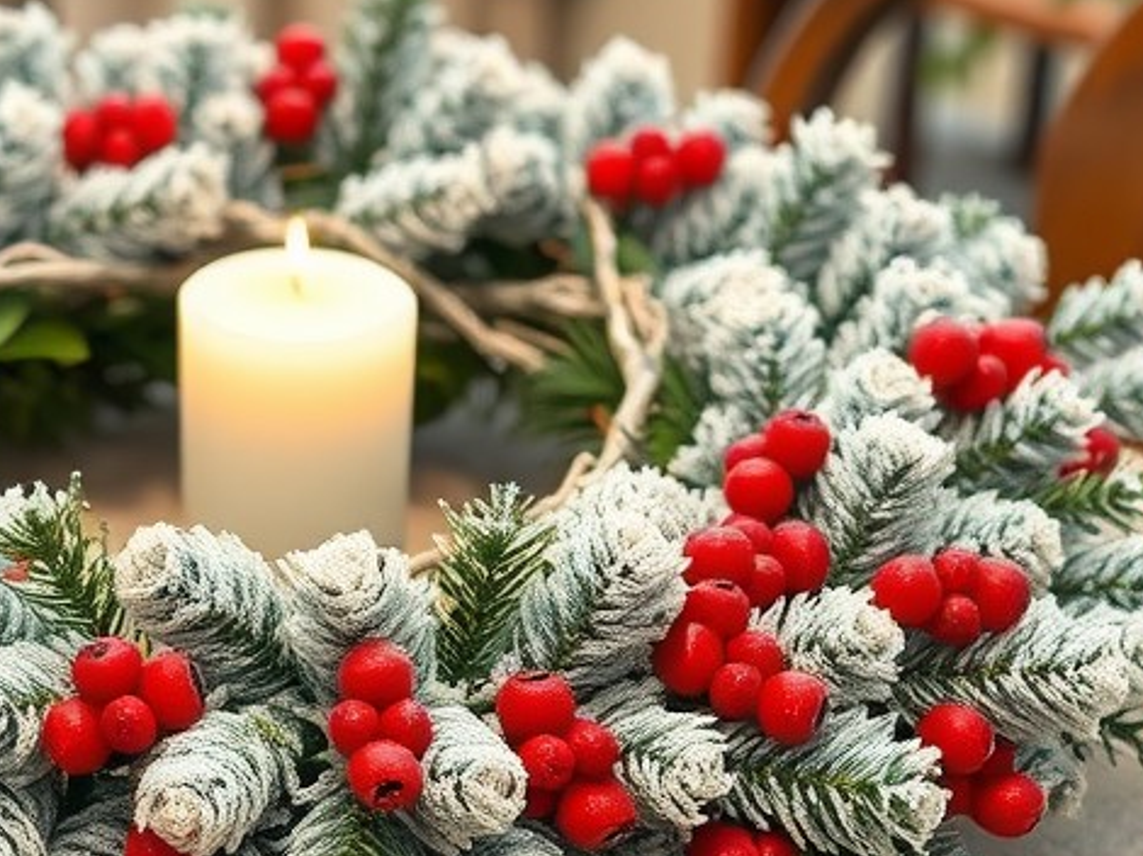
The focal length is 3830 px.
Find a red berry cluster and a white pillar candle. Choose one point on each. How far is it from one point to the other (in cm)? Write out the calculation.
Red berry cluster: at (565, 759), depth ≈ 102.5 cm
White pillar candle: at (295, 397), depth ≈ 116.9 cm
Difference in the image plane ≈ 12.1 cm
Depth difference = 116.9 - 102.5 = 14.4 cm
Distance = √(difference in the image plane² + depth difference²) = √(12.1² + 14.4²) = 18.8 cm
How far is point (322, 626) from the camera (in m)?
1.032
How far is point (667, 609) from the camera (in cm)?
104.5
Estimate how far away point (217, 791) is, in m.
0.995
